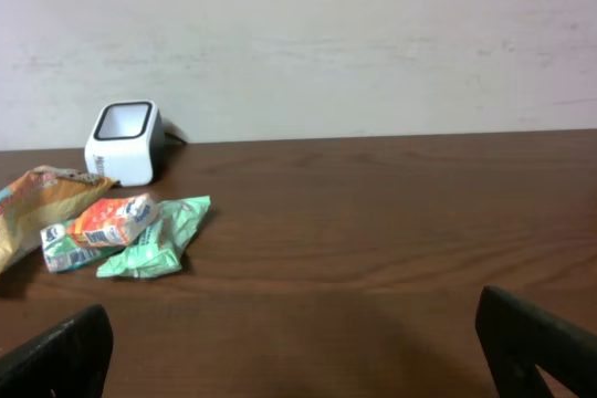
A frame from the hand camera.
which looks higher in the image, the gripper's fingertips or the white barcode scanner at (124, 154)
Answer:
The white barcode scanner at (124, 154).
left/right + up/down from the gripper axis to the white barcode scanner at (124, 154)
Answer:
Left: 8.4 in, down: 2.8 in.
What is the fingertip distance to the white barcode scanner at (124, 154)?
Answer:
17.3 in.
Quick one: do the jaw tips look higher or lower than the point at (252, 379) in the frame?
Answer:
Higher.
